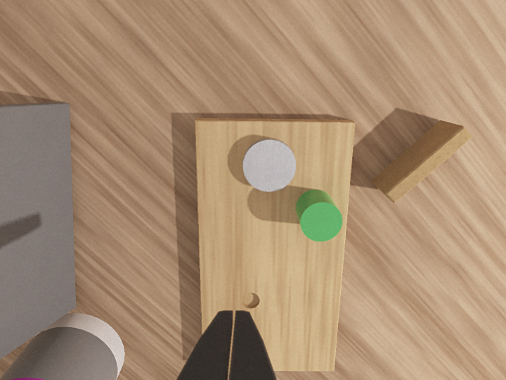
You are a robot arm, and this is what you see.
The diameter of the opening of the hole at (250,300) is 11 millimeters.
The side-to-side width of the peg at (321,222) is 22 millimeters.
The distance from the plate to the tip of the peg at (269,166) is 7 millimeters.
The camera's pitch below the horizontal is 73 degrees.
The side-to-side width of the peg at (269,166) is 29 millimeters.
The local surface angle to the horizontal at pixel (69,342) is 90 degrees.
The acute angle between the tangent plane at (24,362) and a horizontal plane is 90 degrees.
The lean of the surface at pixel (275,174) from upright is 90 degrees.
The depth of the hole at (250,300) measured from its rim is 4 millimeters.
